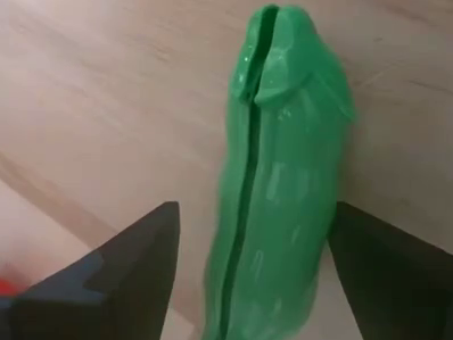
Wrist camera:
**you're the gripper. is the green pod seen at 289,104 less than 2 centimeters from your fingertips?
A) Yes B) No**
B)

